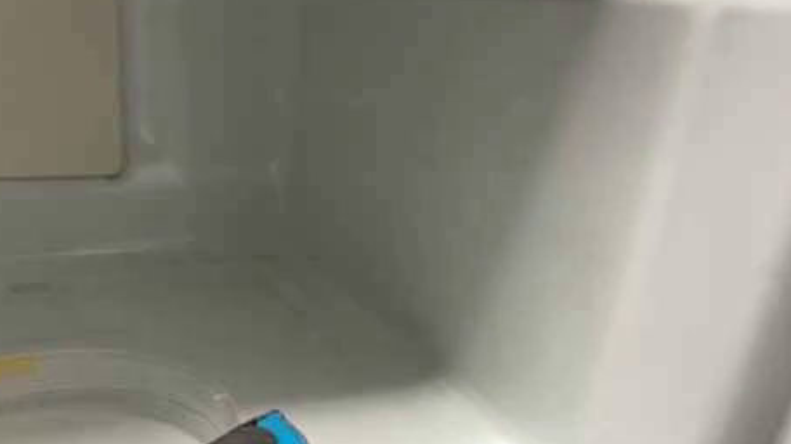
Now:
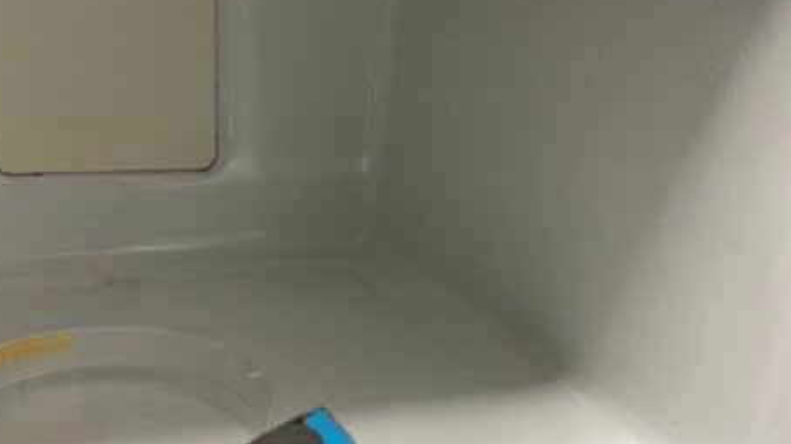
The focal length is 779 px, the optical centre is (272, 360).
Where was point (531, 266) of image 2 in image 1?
[413, 268]
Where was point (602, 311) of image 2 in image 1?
[470, 311]
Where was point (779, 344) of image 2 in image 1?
[607, 340]
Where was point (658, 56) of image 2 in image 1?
[511, 71]
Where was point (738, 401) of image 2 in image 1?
[576, 393]
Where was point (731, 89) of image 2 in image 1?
[567, 103]
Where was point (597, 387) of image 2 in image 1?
[467, 383]
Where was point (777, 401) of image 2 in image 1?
[607, 393]
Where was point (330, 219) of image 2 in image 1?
[238, 222]
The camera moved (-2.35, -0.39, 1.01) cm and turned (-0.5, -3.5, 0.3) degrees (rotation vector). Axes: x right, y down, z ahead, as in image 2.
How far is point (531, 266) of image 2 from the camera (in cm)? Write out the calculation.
Match in image 1: (413, 268)
Lens distortion: small
Without the rotation = (413, 268) rotated by (0.5, 3.5, -0.3) degrees = (462, 259)
Shift in x = 462 − 531 = -69 px
Pixels from centre = 462 − 272 = 190 px
Depth = (focal length × move right − pixels from centre × move ahead) / shift = (779 × (-2.35) − 190 × 1.01) / (-69) = (-1830.65 − 191.9) / (-69) = -2022.55 / (-69) = 29.3 cm
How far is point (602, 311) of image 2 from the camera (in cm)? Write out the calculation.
Match in image 1: (470, 311)
Lens distortion: small
Without the rotation = (470, 311) rotated by (0.5, 3.5, -0.3) degrees = (521, 302)
Shift in x = 521 − 602 = -81 px
Pixels from centre = 521 − 272 = 249 px
Depth = (focal length × move right − pixels from centre × move ahead) / shift = (779 × (-2.35) − 249 × 1.01) / (-81) = (-1830.65 − 251.49) / (-81) = -2082.14 / (-81) = 25.7 cm
